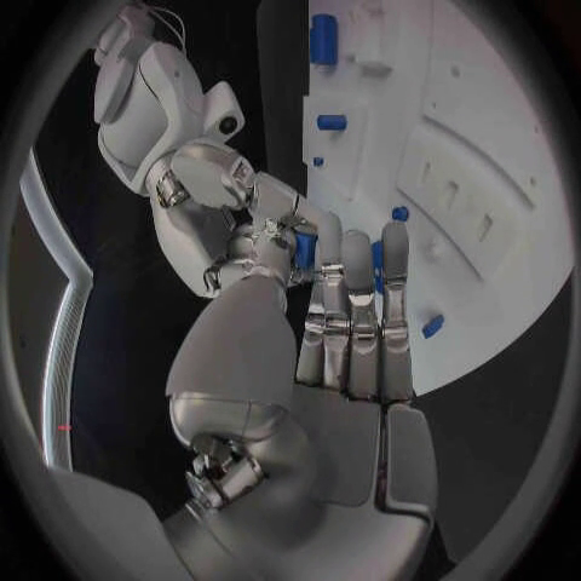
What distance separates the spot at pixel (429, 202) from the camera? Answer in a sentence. The depth at the spot at pixel (429, 202) is 110 millimeters.
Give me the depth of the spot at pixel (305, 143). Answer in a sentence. Relative to the camera, the spot at pixel (305, 143) sits at a depth of 251 millimeters.
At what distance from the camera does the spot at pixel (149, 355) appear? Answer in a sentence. The distance between the camera and the spot at pixel (149, 355) comes out to 589 millimeters.
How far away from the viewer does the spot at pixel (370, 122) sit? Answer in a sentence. The camera sees the spot at pixel (370, 122) at a depth of 133 millimeters.
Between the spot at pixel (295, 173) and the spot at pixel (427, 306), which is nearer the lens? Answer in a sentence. Of the spot at pixel (427, 306) and the spot at pixel (295, 173), nearest the camera position is the spot at pixel (427, 306).
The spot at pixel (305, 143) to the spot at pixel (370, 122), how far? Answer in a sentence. Going straight from the spot at pixel (305, 143) to the spot at pixel (370, 122) covers 149 millimeters.
